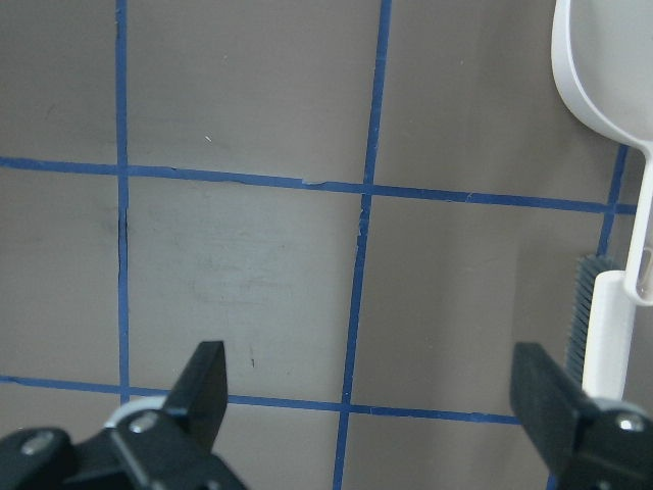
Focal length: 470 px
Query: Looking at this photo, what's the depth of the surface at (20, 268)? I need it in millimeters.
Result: 473
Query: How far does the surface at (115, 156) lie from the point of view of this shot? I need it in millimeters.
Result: 450
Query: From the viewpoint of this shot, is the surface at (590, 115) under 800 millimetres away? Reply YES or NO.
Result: YES
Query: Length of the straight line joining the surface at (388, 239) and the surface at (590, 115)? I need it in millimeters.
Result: 207
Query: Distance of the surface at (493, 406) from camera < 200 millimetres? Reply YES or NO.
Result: NO
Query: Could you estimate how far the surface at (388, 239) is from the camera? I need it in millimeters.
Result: 464
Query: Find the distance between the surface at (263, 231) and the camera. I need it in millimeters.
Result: 463
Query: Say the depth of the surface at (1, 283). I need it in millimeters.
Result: 475
